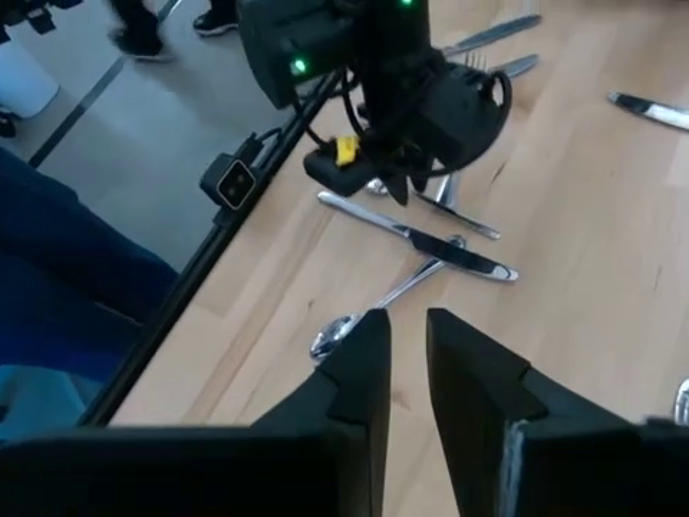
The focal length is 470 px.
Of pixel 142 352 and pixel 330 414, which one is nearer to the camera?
pixel 330 414

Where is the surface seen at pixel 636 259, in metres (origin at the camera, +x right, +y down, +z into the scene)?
(0.256, 0.001, 0.396)

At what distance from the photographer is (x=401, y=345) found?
418mm

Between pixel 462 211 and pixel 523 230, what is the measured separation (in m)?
0.061

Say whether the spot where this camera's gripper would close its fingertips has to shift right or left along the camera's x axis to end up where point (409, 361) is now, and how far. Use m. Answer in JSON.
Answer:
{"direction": "right", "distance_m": 0.043}

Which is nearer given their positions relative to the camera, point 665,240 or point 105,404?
point 665,240

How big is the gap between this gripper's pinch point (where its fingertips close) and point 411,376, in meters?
0.310

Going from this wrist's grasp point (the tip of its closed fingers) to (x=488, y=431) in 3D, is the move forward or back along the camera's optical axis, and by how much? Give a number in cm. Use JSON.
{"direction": "back", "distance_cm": 4.1}

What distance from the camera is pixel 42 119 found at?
6.879 feet

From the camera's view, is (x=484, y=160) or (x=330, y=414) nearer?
(x=330, y=414)

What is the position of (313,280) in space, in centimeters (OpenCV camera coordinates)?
(-3.0, 2.2, 46.9)

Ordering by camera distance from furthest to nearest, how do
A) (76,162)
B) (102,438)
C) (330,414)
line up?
(76,162)
(330,414)
(102,438)

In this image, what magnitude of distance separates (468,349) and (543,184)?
41.8cm

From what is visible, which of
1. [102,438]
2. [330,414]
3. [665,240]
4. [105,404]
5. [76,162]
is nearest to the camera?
[102,438]

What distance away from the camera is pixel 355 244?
0.474 meters

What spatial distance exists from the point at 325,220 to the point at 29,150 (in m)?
2.065

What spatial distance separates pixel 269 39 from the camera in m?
0.291

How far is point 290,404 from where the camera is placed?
0.064m

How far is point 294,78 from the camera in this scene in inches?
12.05

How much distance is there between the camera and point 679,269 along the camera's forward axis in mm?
383

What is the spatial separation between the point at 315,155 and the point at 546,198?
0.231 meters

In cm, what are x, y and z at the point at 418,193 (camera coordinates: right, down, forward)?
(7.7, -6.7, 47.9)

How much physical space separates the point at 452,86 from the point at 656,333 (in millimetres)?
258

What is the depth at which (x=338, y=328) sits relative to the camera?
1.392ft

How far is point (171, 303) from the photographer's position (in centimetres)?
49.8

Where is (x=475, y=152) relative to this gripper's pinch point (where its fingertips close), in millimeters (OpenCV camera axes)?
(80, -94, 226)

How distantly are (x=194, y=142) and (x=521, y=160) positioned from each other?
1.568 metres
